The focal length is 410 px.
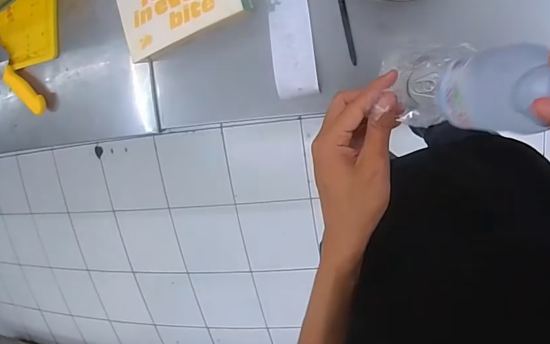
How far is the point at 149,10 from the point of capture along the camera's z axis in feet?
1.692

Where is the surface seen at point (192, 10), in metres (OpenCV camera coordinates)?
(-0.120, -0.204, 0.502)

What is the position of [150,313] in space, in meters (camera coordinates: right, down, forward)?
(-0.648, 0.671, 1.862)

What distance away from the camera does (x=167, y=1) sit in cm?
50.5

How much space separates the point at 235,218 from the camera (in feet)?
5.322

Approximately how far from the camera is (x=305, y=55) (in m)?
0.531

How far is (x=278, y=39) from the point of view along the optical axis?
0.535 metres

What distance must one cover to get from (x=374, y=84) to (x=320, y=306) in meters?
0.203

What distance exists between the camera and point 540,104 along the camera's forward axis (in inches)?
7.40

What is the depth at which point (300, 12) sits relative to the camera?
1.711 feet

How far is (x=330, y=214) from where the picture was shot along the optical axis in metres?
0.339

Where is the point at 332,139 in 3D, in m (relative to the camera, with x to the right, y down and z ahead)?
(0.046, -0.026, 0.329)

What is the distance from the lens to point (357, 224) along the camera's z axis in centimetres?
32.8
